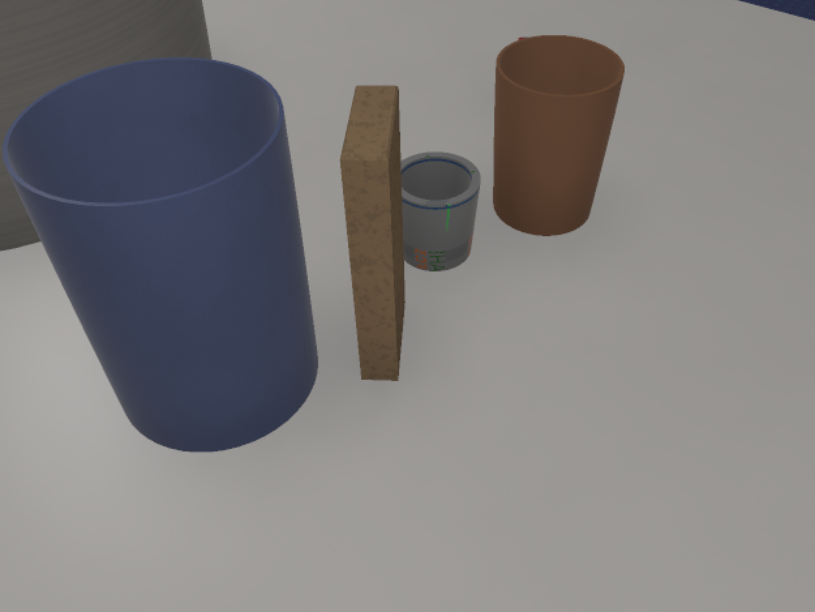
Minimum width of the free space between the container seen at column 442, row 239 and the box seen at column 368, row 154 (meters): 0.021
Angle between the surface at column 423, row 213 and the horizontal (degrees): 86
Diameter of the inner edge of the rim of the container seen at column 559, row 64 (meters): 0.052
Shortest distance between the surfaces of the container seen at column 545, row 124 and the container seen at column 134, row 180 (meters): 0.111
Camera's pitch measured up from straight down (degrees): 45
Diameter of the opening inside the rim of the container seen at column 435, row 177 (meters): 0.033
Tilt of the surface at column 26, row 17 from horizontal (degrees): 89
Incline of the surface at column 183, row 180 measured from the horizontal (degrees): 89
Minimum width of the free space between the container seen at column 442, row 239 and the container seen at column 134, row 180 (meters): 0.056
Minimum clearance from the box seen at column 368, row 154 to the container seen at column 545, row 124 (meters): 0.070
